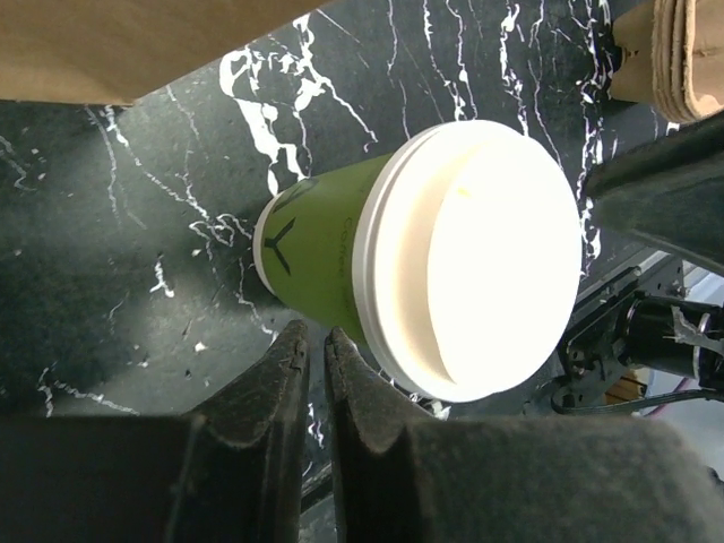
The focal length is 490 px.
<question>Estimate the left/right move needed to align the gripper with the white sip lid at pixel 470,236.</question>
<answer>Right 4.3 centimetres</answer>
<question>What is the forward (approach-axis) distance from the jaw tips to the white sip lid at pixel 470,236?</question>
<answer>1.3 centimetres</answer>
